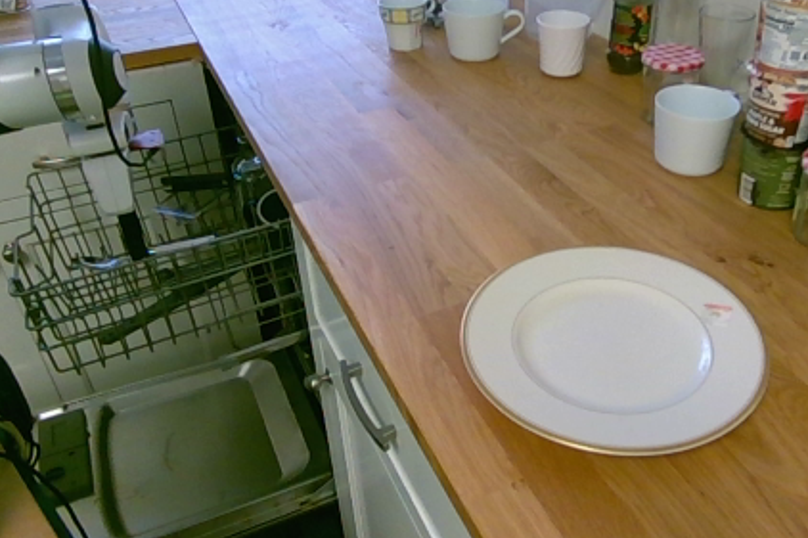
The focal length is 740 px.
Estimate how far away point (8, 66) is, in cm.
82.3
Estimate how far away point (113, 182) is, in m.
0.93
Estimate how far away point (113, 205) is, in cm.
93.1
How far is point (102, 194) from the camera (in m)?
0.92
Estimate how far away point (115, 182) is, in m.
0.93
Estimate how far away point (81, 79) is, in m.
0.84
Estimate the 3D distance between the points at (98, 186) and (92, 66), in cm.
15.7
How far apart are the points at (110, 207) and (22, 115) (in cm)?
14.7
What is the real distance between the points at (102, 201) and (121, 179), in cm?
3.7
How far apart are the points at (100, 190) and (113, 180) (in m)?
0.02
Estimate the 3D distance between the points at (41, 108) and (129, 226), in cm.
22.9
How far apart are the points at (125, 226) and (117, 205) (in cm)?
10.0
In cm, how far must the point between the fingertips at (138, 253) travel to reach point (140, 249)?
1.5
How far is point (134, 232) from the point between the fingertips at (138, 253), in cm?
4.1
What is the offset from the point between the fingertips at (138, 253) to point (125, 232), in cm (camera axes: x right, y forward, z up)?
-0.3, -3.2, 3.1
